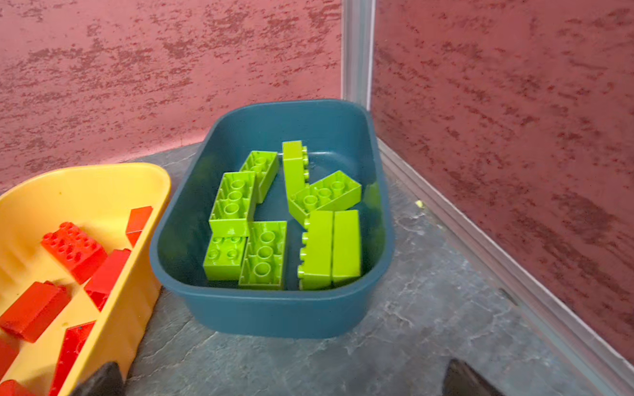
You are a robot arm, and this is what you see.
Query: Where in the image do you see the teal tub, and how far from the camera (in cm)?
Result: (270, 317), 19.5 cm
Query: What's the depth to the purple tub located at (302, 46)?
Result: purple tub not visible
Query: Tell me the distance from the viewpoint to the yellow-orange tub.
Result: 29.0 cm
